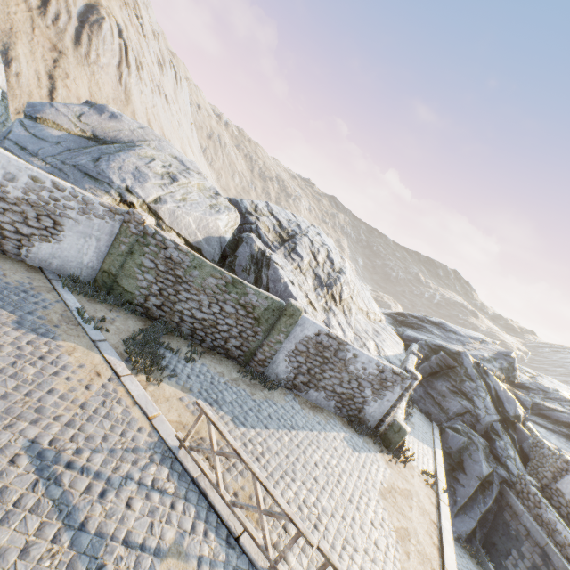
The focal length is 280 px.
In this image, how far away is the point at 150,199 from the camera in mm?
11023

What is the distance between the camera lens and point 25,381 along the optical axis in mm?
5918

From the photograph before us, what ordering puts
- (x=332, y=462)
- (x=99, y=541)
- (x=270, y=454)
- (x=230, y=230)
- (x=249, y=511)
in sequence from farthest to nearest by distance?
(x=230, y=230), (x=332, y=462), (x=270, y=454), (x=249, y=511), (x=99, y=541)

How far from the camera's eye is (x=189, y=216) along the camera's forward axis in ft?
40.0

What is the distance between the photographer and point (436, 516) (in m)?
9.77

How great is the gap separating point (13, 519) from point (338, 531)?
6550mm

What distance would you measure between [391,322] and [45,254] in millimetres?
28232

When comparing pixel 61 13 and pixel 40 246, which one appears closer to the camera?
pixel 40 246

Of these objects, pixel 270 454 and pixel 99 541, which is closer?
pixel 99 541

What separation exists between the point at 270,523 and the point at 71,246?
32.7ft

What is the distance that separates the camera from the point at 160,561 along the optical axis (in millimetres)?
4602

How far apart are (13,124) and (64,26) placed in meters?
25.2

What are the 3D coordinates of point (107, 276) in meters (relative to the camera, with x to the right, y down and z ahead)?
(-6.20, -0.30, 9.95)

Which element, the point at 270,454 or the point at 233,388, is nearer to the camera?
the point at 270,454

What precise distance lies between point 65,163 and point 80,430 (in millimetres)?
9482

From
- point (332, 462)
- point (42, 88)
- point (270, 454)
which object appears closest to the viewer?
point (270, 454)

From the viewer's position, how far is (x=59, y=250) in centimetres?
947

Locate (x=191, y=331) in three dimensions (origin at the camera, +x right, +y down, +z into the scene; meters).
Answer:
(-3.50, 1.76, 10.71)

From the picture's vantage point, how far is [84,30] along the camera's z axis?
27.2 metres

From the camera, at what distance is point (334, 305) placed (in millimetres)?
18266

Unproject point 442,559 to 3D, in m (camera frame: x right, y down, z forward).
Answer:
(4.44, 7.77, 8.05)

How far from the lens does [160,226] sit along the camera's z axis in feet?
37.4

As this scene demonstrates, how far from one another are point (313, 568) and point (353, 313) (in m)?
14.4
